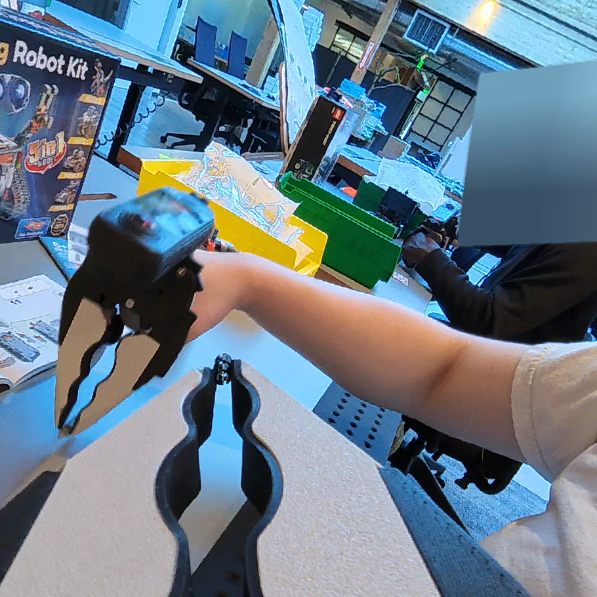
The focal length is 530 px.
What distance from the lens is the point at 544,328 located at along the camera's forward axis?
143.1 cm

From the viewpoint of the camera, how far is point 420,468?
70.62 inches

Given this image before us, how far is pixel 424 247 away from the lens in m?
1.526

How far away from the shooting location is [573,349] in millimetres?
450

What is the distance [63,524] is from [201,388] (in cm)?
4.9

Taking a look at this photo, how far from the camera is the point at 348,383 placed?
0.511m

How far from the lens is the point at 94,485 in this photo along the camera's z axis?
0.083 metres

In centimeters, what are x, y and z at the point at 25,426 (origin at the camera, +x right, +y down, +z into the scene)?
(-21.4, 10.1, 37.6)

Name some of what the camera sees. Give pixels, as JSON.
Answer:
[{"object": "small black pin", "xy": [222, 367]}]

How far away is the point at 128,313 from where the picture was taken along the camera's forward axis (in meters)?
0.377

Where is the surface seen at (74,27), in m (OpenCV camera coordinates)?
(-1.006, -1.122, 2.530)

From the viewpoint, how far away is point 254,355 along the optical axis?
2.247 ft
